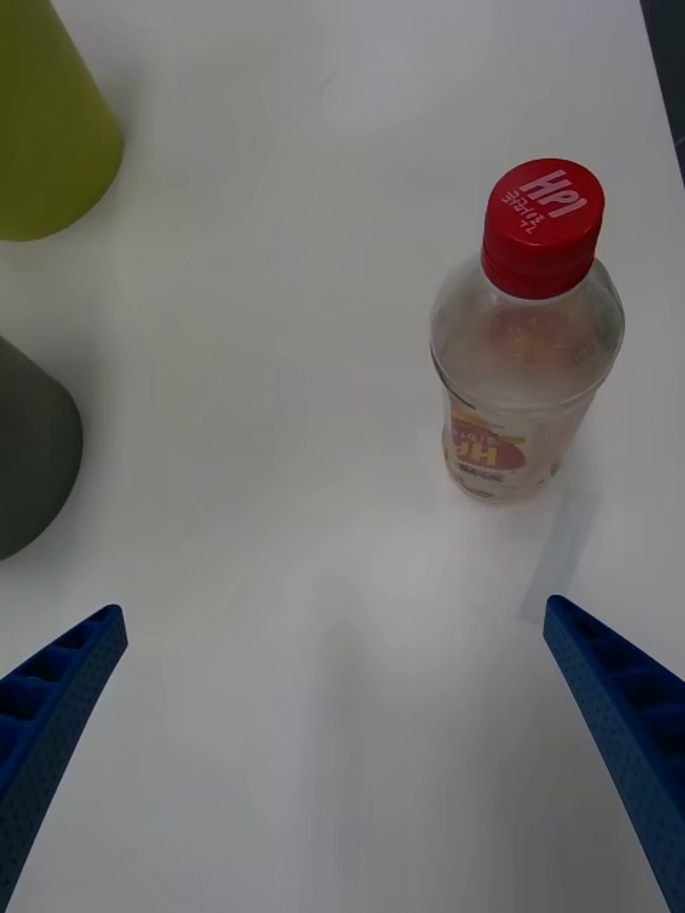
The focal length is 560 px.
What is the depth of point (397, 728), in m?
0.311
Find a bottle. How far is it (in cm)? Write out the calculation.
Position in the image: (520, 347)
Endpoints: (442, 286), (608, 373)
Size in pixels = √((608 − 442)² + (373 − 286)²) = 187 px
Real size ≈ 6.5 cm
Depth = focal length × real size ÷ size in pixels = 560 × 6.5 ÷ 187 = 19.5 cm
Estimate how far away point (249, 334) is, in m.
0.406
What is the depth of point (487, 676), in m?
0.309
